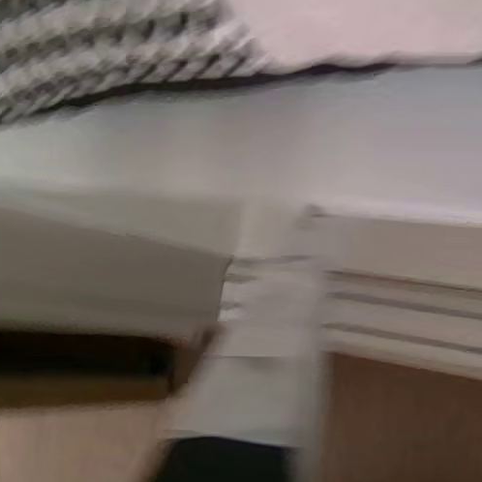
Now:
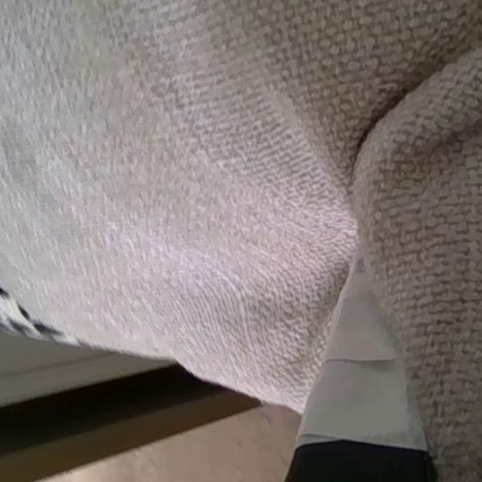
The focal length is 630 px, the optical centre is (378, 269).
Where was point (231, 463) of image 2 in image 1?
[112, 459]
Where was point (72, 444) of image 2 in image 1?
out of view
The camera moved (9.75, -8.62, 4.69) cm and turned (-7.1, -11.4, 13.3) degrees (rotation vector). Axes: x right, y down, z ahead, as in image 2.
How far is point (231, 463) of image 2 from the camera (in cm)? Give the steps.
Same point in image 1: (112, 459)
Lens distortion: small
With the camera's turn undone = (112, 459) rotated by (7.1, 11.4, -13.3) degrees = (292, 406)
Shift in x = 292 - 231 = 61 px
Pixels from centre = 292 - 378 = -86 px
Depth = (focal length * move right - pixels from centre * move ahead) / shift = (630 * 9.75 - (-86) * 4.69) / 61 = (6142.5 - (-403.34)) / 61 = 6545.84 / 61 = 107.3 cm
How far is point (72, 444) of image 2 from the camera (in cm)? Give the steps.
Same point in image 1: out of view, so can't triangulate
Depth: about 76.4 cm
